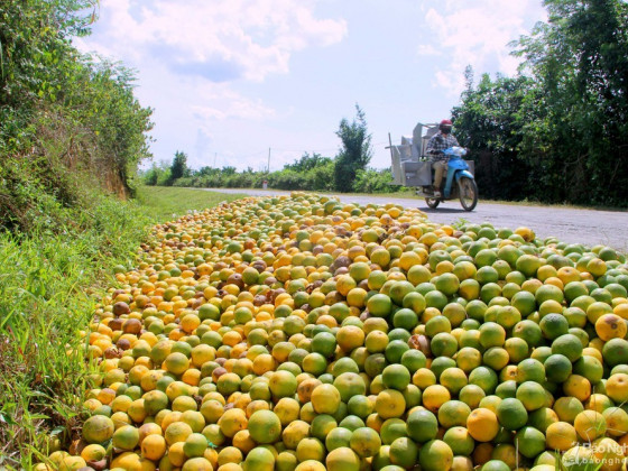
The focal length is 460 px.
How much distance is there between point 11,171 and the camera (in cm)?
594

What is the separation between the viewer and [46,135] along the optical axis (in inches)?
312

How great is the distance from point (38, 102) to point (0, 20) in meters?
1.43

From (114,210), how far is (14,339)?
19.6 ft

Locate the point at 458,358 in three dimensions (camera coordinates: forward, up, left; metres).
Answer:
(2.63, -0.69, -0.81)

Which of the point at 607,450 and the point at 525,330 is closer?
the point at 607,450

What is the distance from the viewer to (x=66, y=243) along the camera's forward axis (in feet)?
18.7

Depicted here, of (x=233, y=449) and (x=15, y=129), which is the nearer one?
(x=233, y=449)

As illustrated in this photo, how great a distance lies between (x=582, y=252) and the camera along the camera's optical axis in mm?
3716

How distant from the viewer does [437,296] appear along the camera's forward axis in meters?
3.08

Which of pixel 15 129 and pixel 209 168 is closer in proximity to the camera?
pixel 15 129

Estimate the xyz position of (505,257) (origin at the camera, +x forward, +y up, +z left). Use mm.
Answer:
(3412, -160, -1399)

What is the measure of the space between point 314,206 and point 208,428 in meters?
3.74

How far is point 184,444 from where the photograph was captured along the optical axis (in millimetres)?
2412

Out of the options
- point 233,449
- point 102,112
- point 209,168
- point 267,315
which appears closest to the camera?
point 233,449

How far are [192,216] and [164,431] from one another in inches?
264

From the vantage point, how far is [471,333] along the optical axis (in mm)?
2740

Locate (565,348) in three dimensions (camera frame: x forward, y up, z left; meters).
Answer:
(2.42, -0.58, -1.31)

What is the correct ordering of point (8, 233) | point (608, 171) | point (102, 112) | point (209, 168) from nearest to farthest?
point (8, 233) → point (102, 112) → point (608, 171) → point (209, 168)

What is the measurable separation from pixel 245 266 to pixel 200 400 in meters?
1.96

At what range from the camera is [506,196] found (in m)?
22.4

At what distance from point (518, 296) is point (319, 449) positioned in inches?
61.3

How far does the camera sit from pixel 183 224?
8035mm
